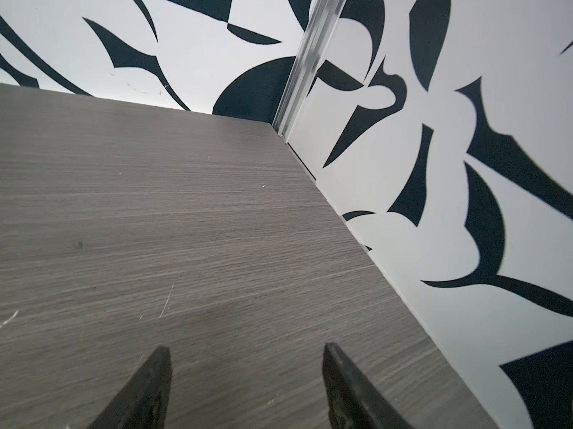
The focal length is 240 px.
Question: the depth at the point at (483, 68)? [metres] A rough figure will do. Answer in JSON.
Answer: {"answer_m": 0.28}

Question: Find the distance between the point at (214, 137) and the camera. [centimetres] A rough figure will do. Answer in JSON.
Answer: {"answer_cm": 37}

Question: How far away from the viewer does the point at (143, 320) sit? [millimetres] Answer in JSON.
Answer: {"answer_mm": 156}

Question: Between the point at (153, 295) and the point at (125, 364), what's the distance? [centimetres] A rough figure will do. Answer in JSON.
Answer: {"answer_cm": 5}

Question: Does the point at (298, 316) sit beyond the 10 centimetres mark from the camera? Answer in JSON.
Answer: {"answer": true}

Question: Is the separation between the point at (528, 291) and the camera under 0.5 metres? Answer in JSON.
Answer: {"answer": true}

